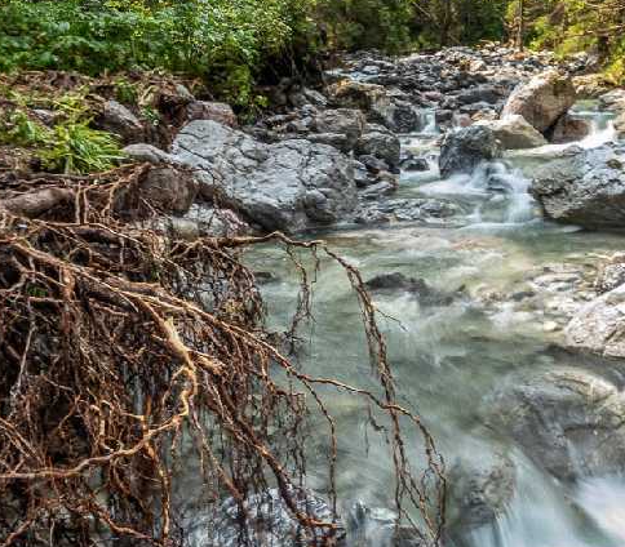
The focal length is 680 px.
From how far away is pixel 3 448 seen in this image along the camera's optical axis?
8.98 feet

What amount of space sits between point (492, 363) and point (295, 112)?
7.28 meters

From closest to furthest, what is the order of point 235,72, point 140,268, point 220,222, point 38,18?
point 140,268 < point 220,222 < point 38,18 < point 235,72

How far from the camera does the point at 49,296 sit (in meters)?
2.81

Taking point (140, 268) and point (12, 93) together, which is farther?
point (12, 93)

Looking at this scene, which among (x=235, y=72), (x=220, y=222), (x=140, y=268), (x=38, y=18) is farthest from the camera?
(x=235, y=72)

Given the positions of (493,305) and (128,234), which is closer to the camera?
(128,234)

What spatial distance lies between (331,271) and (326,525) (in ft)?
13.4

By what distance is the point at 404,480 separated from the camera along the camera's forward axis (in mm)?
3489

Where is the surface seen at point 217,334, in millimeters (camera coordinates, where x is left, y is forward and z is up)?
(336, 2755, -194)

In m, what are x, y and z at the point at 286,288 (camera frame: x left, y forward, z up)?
(0.19, 6.11, -0.06)

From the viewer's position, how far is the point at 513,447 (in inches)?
171

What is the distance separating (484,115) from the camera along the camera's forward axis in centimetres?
1289

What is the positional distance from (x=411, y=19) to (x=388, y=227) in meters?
23.7

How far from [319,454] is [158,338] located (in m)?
1.73

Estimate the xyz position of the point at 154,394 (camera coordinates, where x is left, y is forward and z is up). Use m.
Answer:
(0.54, 2.69, -0.39)

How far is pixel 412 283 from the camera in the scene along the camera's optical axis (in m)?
6.19

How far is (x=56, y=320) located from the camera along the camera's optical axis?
9.00 ft

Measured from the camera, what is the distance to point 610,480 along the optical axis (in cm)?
417

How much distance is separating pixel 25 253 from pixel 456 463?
266 cm

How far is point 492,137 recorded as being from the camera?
388 inches

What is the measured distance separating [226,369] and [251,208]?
4.69 m
